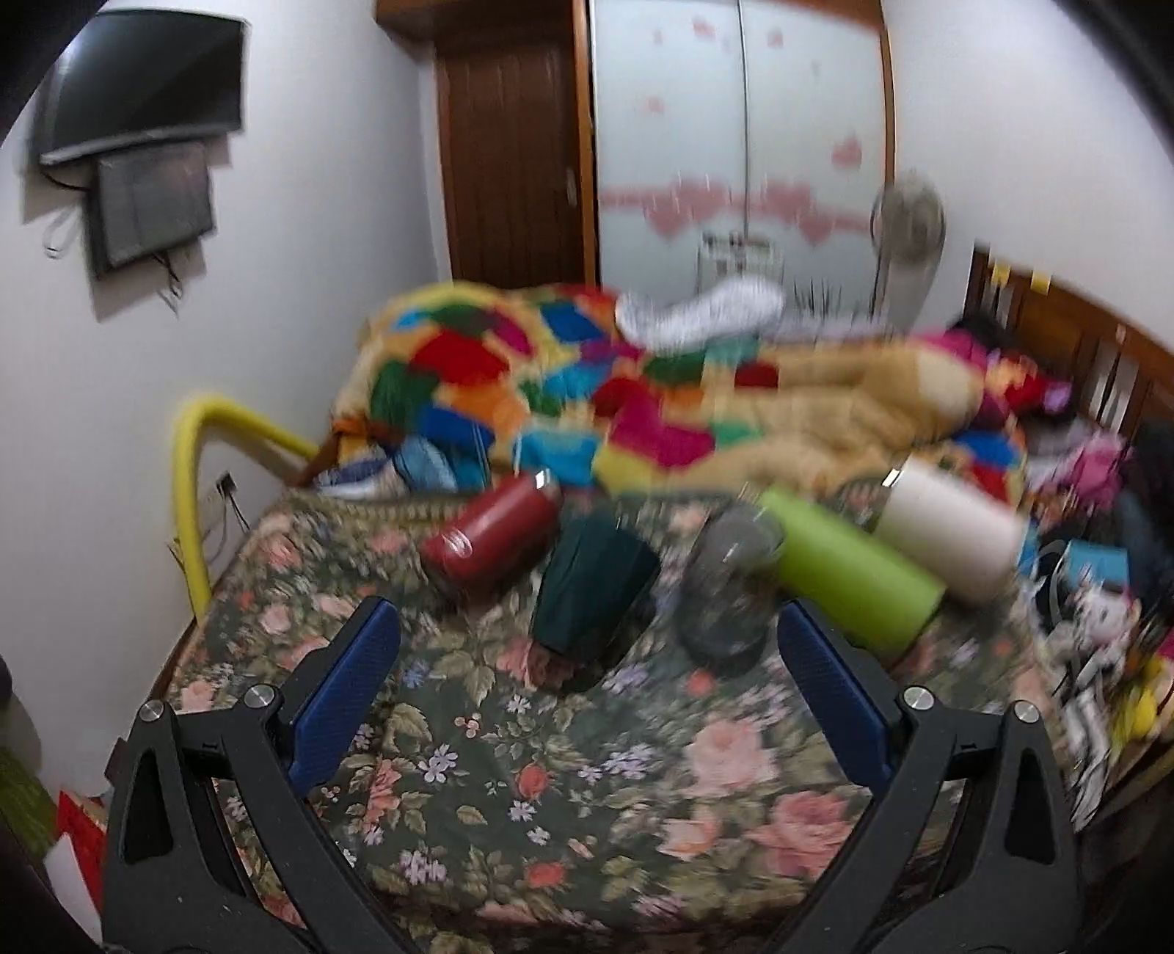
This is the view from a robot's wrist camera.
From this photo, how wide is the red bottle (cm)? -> 6.7 centimetres
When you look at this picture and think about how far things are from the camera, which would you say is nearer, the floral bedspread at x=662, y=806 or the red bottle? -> the floral bedspread
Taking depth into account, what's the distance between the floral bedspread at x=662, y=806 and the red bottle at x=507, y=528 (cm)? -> 22.4 centimetres
